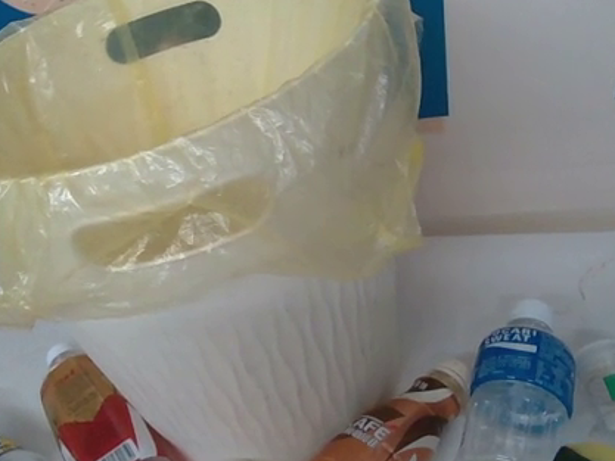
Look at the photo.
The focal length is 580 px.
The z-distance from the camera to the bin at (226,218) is 9.4 in.
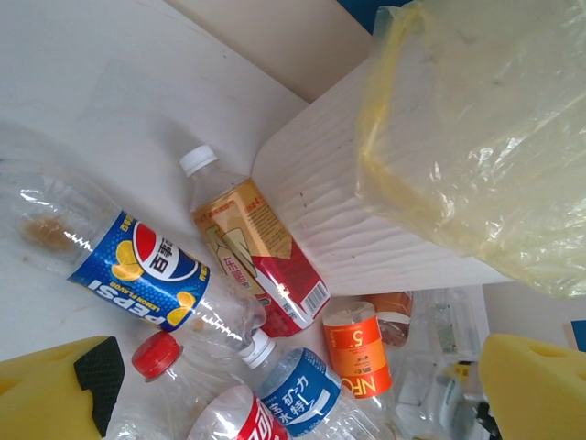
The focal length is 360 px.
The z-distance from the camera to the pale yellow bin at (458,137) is 8.2 in.
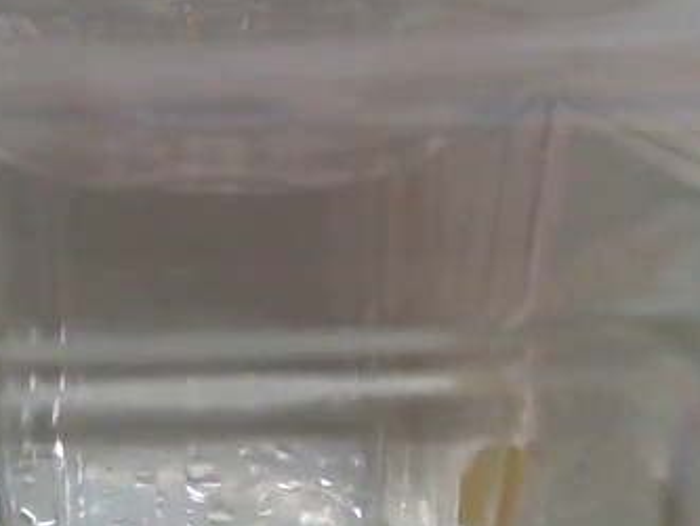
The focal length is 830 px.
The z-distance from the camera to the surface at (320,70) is 3.3 in.
